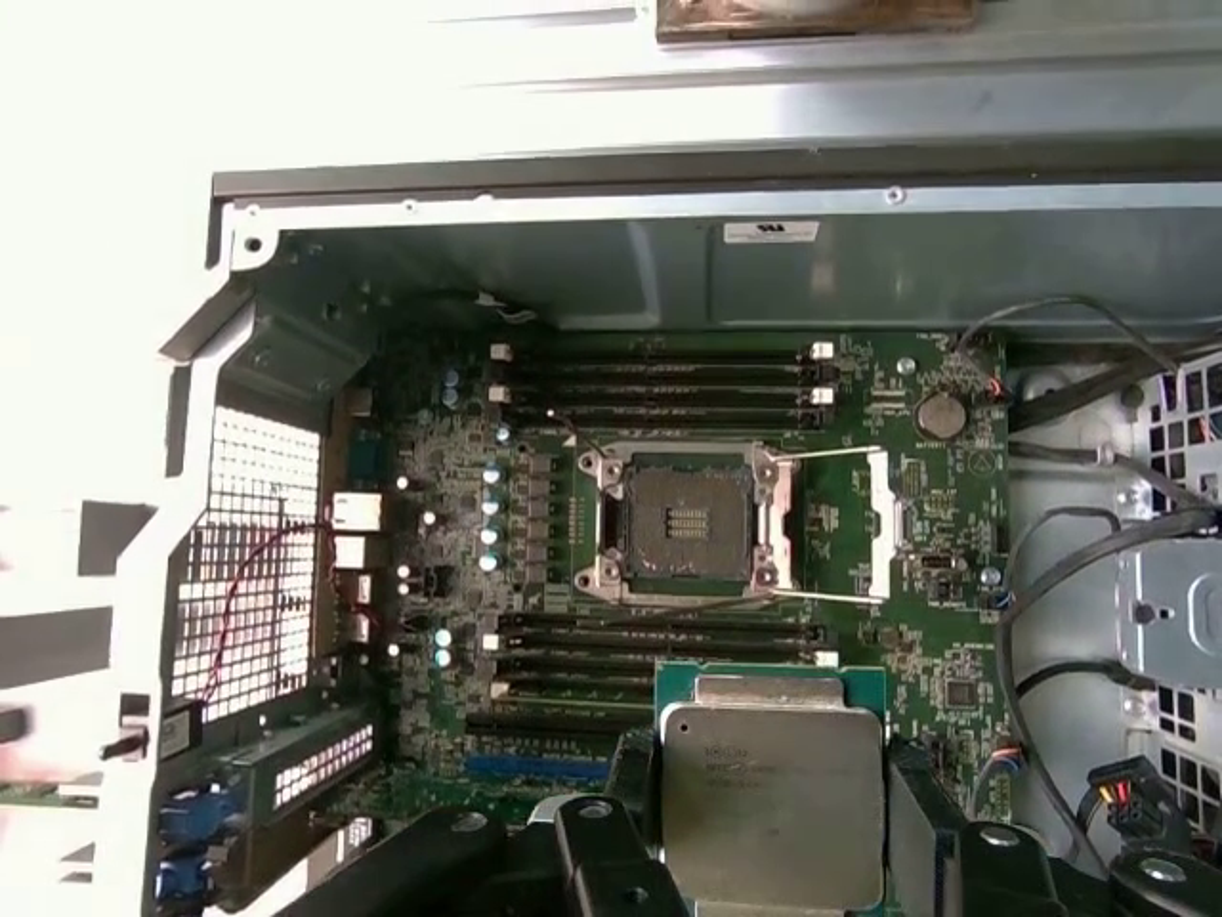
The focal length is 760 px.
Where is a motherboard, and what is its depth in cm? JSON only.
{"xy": [617, 505], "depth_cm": 35.1}
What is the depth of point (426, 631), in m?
0.36
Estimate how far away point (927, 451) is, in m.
0.34
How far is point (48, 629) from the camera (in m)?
0.33
